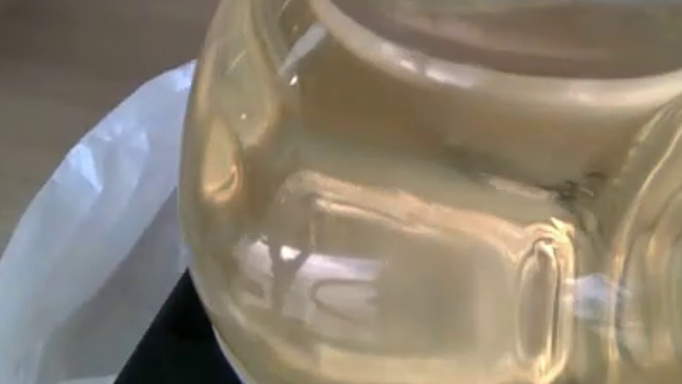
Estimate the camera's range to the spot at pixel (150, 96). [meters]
Approx. 0.510 meters
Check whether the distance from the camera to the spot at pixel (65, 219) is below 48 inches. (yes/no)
Yes
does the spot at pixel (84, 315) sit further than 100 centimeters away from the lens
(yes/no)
No
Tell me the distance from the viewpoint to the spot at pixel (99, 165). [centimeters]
Approx. 50.7 centimeters
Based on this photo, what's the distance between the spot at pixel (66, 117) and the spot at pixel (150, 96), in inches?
Approx. 8.1 inches
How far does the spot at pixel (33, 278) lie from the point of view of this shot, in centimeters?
Approx. 48.2 centimeters
